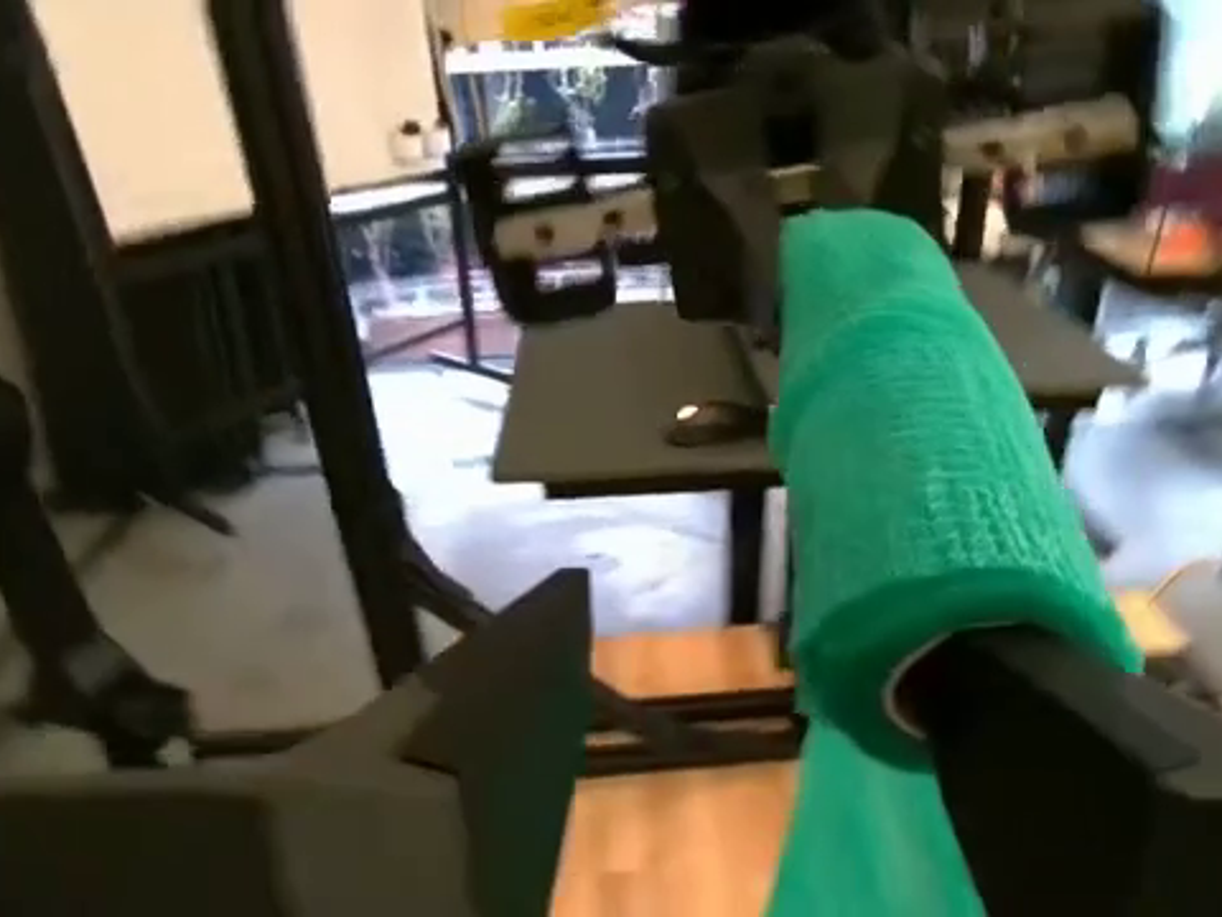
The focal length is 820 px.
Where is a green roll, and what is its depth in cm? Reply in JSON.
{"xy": [943, 548], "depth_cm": 8.6}
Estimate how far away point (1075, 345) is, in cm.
107.3
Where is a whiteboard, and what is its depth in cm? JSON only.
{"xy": [133, 49], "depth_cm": 219.2}
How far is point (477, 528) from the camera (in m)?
2.53
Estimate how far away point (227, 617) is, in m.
2.12
